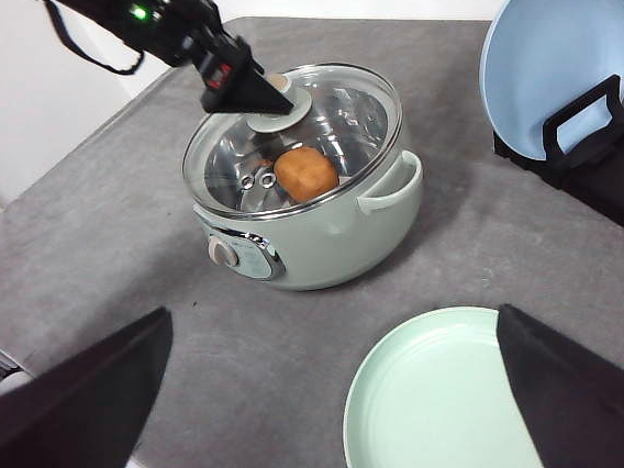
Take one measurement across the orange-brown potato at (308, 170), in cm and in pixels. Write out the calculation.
Real size ~ 6.1 cm
Opposite edges: (280, 185), (328, 160)
Apparent size = sqrt((328 - 280)**2 + (185 - 160)**2) = 54 px
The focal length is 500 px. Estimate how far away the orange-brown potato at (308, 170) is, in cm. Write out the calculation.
Distance = focal length * real size / apparent size = 500 * 6.1 / 54 = 56.5 cm
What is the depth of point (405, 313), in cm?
49.3
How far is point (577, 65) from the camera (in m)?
0.551
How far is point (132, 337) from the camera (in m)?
0.106
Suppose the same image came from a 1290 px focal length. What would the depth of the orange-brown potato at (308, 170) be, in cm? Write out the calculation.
Distance = focal length * real size / apparent size = 1290 * 6.1 / 54 = 145.7 cm
